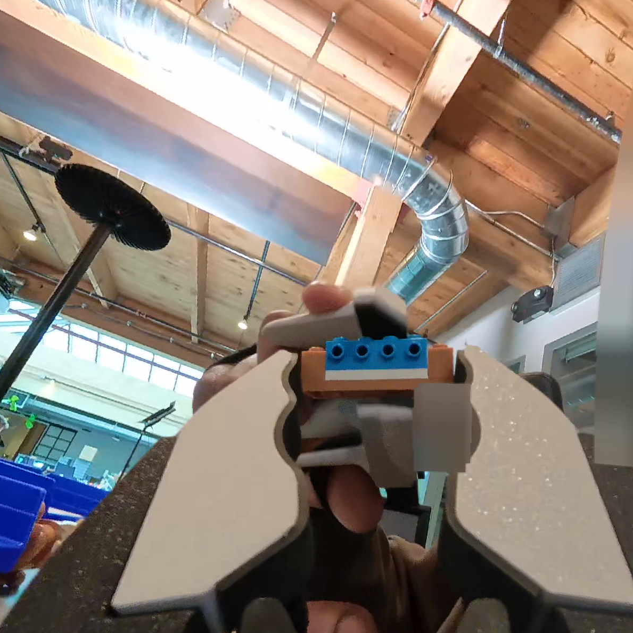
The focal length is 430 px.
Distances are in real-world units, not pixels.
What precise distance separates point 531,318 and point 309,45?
2.08 metres

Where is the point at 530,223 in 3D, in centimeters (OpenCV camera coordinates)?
(145.2, -59.5, 278.5)

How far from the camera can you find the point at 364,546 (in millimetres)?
269

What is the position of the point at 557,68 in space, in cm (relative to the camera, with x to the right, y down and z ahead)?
(126.9, -124.9, 226.3)

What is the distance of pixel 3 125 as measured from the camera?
4261mm

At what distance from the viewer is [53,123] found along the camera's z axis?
2449 millimetres

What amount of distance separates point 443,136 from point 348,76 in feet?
2.16

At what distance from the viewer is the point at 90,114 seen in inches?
99.06

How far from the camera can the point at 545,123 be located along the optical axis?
249.4 cm

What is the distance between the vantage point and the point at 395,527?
0.82 m

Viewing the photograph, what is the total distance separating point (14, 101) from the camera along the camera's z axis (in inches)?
96.21

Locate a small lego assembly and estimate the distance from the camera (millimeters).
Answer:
(377, 378), 128 millimeters

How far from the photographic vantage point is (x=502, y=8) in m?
1.86

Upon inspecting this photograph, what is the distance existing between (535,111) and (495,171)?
43.7cm

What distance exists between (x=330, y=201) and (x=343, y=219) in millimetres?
129
